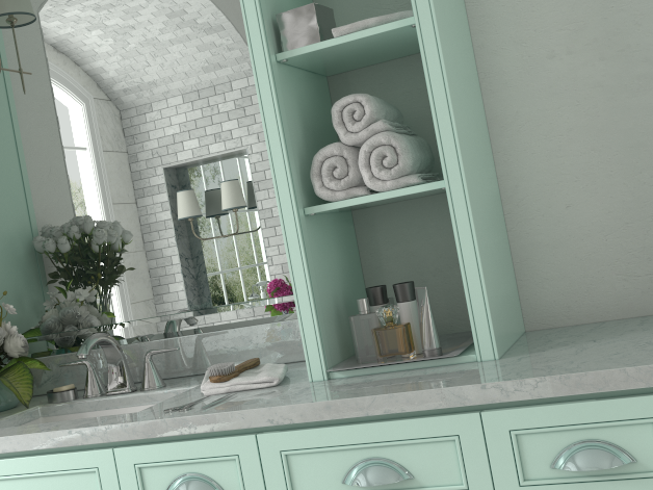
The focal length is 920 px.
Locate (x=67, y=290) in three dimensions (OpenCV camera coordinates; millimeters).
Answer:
(-906, 160, 3184)

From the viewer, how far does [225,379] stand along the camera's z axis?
2.51 meters

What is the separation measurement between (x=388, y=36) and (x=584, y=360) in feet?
3.16

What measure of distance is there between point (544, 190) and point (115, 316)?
4.85ft

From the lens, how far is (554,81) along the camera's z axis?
2.58 meters

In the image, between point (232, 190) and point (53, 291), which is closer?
point (232, 190)

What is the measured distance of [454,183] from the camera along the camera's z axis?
7.38 ft

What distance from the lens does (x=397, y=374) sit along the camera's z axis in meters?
2.30

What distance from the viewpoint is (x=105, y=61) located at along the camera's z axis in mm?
3071

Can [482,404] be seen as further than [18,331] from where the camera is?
No

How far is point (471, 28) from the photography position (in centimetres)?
265

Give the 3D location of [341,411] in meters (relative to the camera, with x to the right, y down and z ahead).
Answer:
(0.03, 0.37, 2.08)

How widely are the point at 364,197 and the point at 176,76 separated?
0.94 meters

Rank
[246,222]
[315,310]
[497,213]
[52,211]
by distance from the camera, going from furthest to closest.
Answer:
[52,211] → [246,222] → [497,213] → [315,310]

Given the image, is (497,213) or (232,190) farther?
(232,190)

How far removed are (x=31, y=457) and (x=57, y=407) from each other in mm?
554

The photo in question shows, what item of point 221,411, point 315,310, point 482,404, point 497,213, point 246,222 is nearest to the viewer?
point 482,404

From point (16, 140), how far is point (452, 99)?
1.70 meters

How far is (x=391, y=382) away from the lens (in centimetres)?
219

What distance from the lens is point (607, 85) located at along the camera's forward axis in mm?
2535

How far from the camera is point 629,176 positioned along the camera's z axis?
8.30 feet

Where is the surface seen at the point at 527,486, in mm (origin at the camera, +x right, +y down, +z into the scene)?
(421, 506, 1954)

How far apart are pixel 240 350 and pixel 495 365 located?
3.39 feet
